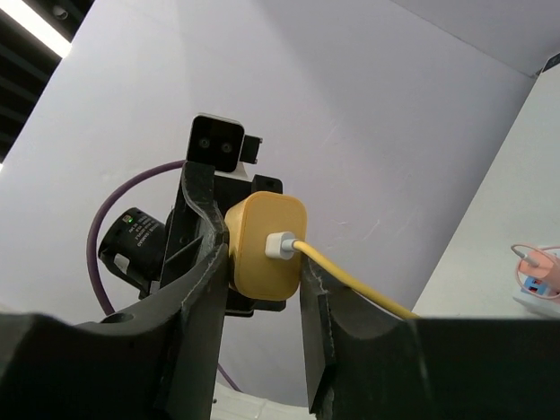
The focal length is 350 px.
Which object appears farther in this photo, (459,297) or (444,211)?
(444,211)

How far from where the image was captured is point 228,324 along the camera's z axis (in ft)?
2.475

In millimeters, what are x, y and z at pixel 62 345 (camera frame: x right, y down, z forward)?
(-25, 16, 40)

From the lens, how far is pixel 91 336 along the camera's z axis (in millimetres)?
42

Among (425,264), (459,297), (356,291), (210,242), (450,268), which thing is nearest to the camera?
(356,291)

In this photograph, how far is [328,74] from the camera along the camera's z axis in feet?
2.597

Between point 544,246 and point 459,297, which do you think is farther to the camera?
point 459,297

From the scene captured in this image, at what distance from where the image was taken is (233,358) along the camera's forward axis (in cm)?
75.1

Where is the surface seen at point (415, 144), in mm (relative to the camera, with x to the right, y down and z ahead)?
(301, -147, 784)

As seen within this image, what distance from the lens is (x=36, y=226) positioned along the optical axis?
773mm

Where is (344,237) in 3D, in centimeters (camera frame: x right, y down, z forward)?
(14.1, 6.1, 77.3)

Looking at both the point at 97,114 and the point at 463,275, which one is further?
the point at 97,114

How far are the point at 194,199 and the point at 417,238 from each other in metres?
0.664

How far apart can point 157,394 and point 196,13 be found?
2.929 feet

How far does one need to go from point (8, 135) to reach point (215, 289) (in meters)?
1.905

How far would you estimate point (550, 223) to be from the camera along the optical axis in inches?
18.91

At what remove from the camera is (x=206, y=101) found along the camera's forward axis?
788mm

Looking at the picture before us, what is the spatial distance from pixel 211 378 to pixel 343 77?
782mm

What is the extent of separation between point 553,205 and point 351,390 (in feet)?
1.883

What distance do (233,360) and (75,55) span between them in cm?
76.7

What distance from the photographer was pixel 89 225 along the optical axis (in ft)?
2.533

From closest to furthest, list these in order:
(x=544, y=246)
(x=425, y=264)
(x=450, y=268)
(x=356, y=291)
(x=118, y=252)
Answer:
(x=356, y=291) < (x=118, y=252) < (x=544, y=246) < (x=450, y=268) < (x=425, y=264)

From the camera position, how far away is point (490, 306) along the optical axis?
0.505 m
